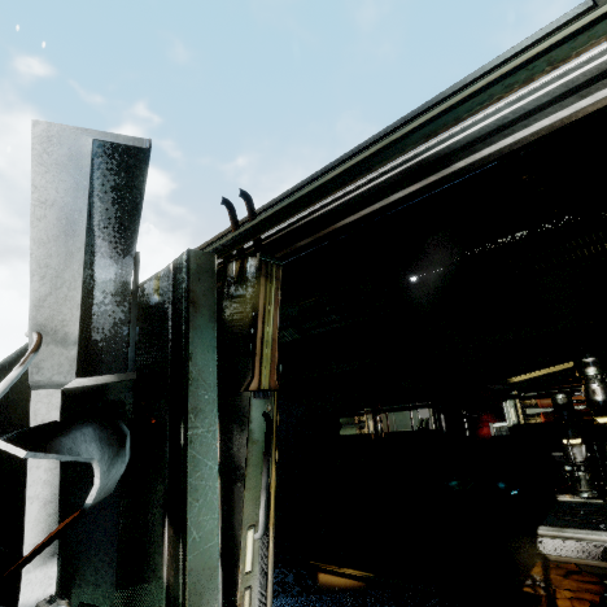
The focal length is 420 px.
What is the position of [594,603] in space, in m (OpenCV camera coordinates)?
(3.24, 3.31, 4.55)

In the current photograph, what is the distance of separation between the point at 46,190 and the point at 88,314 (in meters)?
0.72

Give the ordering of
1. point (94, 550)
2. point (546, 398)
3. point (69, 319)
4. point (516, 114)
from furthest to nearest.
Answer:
point (546, 398)
point (516, 114)
point (94, 550)
point (69, 319)

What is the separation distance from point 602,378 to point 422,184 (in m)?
5.20

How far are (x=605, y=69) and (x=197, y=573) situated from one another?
10.6ft

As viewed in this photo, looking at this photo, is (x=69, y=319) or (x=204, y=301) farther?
(x=204, y=301)

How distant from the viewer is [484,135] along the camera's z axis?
272 centimetres

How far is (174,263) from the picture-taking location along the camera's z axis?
2119mm

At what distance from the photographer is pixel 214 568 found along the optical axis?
172 cm

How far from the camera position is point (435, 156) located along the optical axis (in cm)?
292

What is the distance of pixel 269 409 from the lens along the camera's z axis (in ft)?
6.32

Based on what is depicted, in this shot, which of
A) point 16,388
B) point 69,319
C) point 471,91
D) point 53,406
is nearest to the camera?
point 471,91

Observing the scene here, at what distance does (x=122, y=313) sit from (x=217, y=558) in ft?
4.20

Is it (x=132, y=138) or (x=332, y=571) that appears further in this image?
(x=332, y=571)

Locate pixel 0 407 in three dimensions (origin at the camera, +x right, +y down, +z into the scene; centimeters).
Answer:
(-272, 93, 396)

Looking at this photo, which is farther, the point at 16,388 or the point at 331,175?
the point at 16,388

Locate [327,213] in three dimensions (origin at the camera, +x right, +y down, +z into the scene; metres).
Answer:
(0.22, -0.81, 3.66)

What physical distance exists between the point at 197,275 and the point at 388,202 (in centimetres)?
212

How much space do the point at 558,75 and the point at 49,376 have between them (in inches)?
113

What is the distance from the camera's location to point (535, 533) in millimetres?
6326

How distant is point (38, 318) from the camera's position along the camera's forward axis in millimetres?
1312

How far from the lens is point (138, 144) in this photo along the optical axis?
124 cm

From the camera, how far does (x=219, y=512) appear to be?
1.79m
